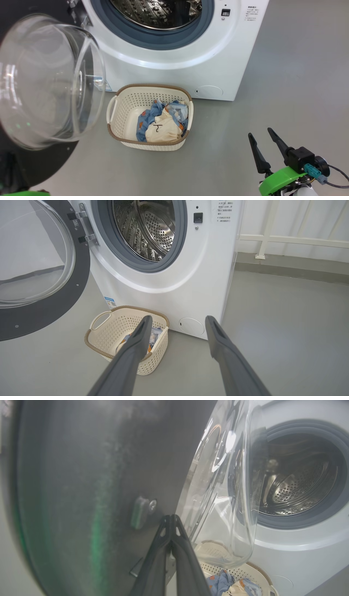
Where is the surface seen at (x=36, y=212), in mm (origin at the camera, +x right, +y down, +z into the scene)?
(-373, -233, 341)

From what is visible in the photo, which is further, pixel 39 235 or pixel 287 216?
pixel 287 216

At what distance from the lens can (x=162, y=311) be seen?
0.533 meters

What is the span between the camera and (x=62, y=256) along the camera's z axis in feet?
1.338

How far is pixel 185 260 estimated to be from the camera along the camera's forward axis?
0.384 meters

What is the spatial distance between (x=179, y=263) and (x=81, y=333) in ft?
1.966

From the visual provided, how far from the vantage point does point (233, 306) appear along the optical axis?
0.684 metres

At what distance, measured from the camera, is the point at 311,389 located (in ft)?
1.203

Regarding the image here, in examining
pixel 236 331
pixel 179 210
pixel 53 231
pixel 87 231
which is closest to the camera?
pixel 179 210

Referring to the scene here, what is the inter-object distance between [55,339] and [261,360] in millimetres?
900

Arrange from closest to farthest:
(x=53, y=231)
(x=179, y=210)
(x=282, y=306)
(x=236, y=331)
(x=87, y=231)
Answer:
1. (x=179, y=210)
2. (x=53, y=231)
3. (x=87, y=231)
4. (x=236, y=331)
5. (x=282, y=306)

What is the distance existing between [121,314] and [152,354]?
0.273m

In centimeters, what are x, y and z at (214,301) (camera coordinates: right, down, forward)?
(12.1, 1.1, 40.0)

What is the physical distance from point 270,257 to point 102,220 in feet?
3.582

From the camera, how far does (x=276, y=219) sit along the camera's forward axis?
0.837 meters

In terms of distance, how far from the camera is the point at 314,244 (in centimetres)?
79.5

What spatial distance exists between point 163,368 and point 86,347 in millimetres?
369

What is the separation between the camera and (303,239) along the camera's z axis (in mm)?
809

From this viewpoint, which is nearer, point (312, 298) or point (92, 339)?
point (92, 339)

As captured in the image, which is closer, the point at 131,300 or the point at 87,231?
the point at 87,231

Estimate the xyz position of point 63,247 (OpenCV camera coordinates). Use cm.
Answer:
(-33.7, -15.6, 40.1)

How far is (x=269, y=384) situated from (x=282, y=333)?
239mm

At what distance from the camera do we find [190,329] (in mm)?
522
